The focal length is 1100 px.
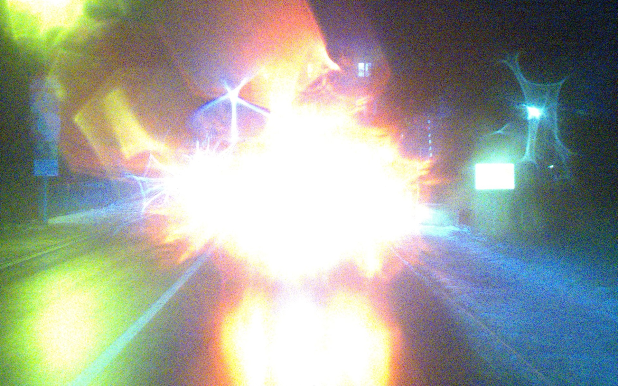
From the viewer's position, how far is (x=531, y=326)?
34.1 feet

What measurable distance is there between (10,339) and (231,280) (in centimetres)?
541

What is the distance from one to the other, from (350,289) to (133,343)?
5774 millimetres

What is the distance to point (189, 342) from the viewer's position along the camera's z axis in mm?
9945

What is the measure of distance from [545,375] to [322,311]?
24.4ft

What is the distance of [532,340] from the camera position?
9.72 m

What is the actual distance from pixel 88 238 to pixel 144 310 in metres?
11.8

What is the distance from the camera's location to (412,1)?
53038 mm

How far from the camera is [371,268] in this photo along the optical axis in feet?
50.3

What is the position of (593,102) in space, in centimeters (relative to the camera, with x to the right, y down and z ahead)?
(678, -203, 2609)

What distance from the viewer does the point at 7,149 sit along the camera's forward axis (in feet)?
129

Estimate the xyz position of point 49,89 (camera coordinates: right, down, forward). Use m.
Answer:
(-6.67, -2.56, 28.61)

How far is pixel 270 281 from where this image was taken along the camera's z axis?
15415 mm

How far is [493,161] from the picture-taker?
26.0m

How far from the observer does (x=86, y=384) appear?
7.88 metres

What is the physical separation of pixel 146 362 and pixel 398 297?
16.3 feet

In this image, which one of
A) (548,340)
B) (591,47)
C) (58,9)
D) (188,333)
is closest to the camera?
(548,340)

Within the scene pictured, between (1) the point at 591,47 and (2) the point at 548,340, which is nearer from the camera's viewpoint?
(2) the point at 548,340

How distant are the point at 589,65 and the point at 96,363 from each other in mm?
19207

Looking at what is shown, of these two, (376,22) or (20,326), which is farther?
(376,22)

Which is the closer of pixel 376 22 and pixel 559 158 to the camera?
pixel 559 158

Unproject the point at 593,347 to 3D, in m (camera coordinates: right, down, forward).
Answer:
(2.41, 1.33, 9.28)

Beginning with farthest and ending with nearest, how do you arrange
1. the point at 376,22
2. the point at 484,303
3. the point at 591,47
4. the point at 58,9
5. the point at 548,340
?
the point at 376,22, the point at 58,9, the point at 591,47, the point at 484,303, the point at 548,340
